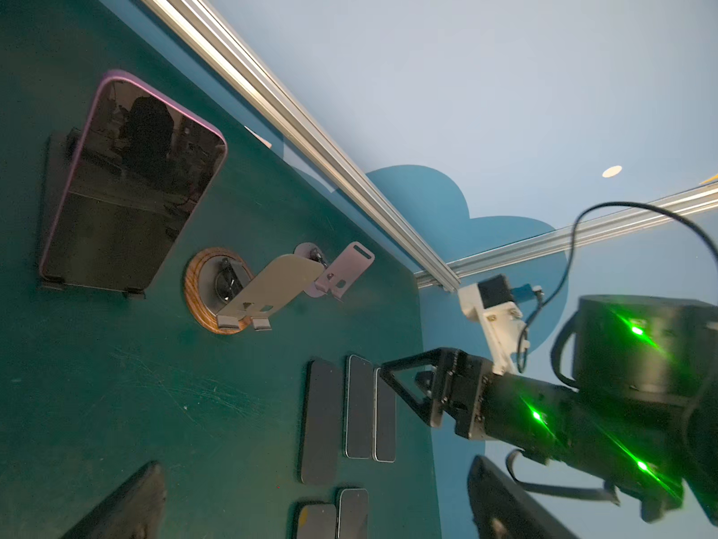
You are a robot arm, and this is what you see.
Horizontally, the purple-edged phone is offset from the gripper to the left.
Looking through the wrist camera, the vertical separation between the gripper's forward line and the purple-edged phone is 7.1 centimetres up.
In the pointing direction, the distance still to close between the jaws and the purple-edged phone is 13.1 centimetres.
